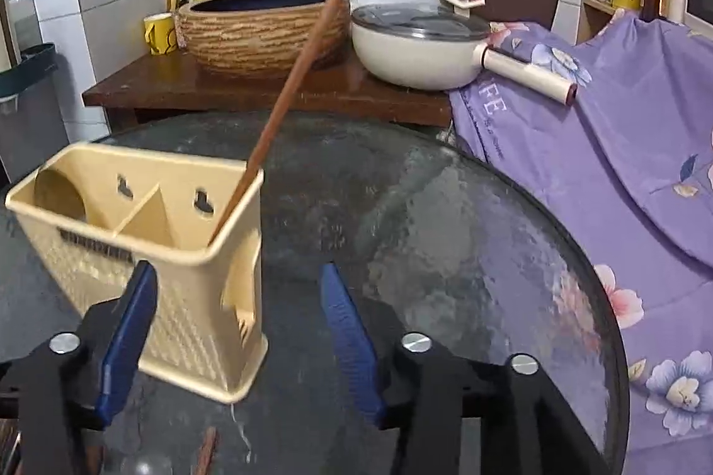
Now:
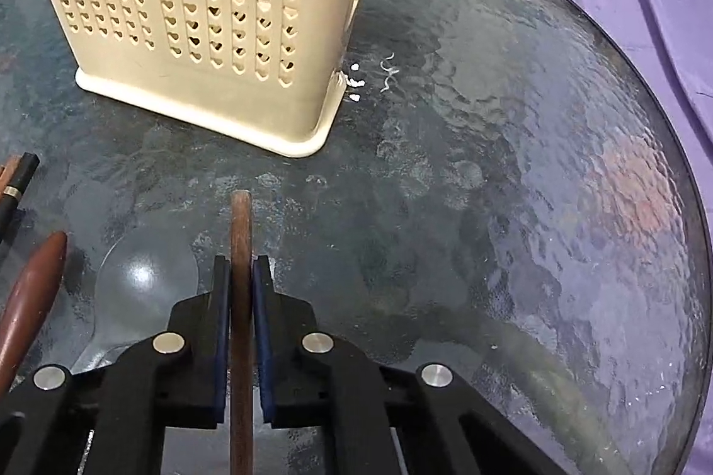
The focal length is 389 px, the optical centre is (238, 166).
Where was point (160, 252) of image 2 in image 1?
[153, 458]
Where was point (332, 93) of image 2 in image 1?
[255, 358]
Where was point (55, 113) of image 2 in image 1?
hidden
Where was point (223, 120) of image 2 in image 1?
[187, 381]
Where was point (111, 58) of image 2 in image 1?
hidden
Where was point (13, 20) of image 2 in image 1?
[43, 276]
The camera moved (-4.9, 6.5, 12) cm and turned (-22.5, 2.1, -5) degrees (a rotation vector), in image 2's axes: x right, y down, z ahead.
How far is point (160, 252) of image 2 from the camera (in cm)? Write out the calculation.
In image 1: (153, 458)
Lens distortion: too large to triangulate
Depth by eye ≈ 13.9 cm
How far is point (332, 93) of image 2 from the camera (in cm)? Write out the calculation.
In image 1: (255, 358)
Lens distortion: too large to triangulate
Depth by eye ≈ 17.4 cm
